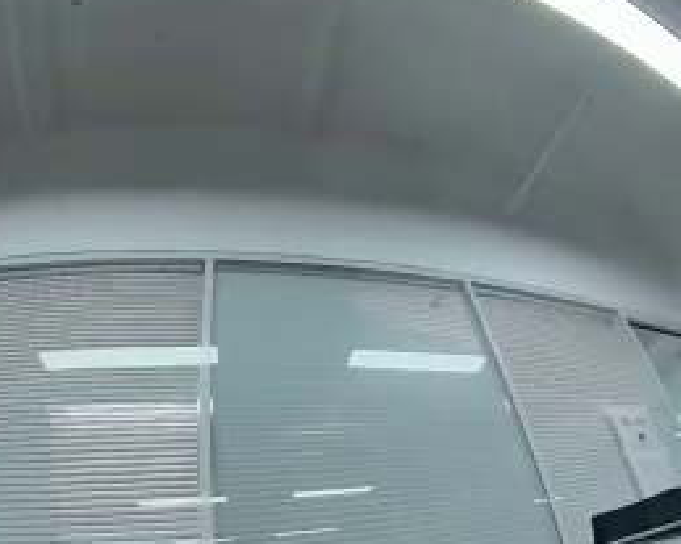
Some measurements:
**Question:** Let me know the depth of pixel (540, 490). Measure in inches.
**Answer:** approx. 42.0 in

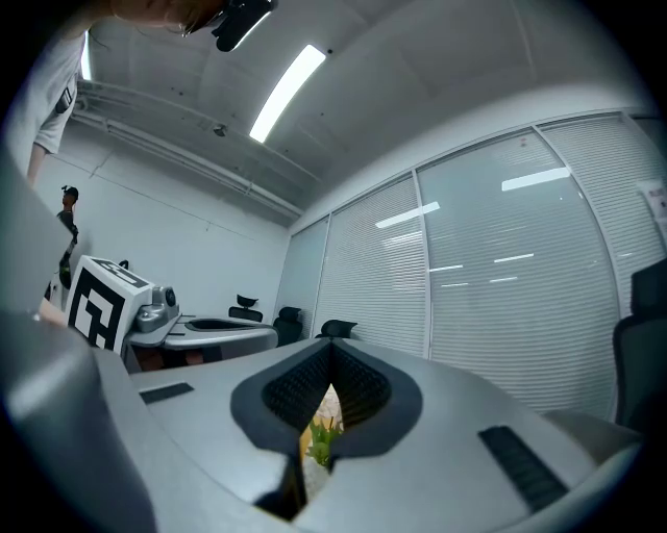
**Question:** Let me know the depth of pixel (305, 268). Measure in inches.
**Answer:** approx. 77.4 in

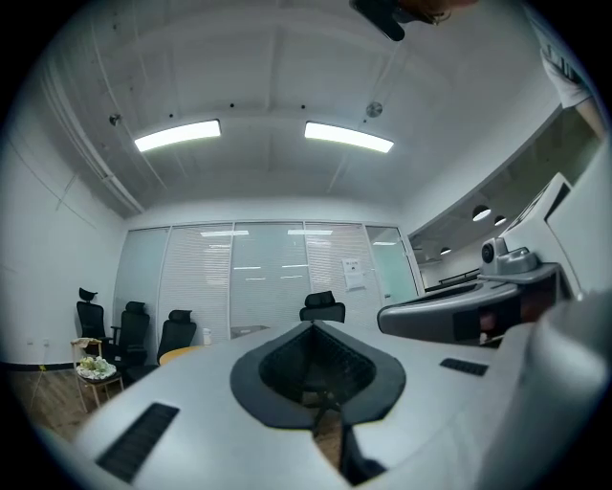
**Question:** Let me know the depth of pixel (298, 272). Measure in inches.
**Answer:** approx. 75.9 in

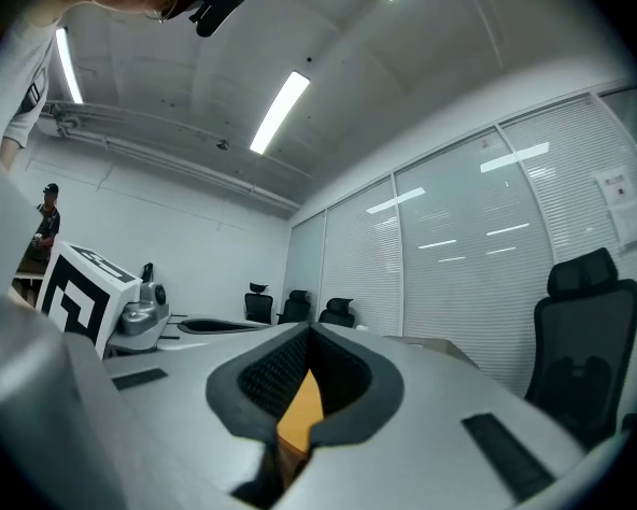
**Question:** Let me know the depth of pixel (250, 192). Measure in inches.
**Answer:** approx. 100.5 in

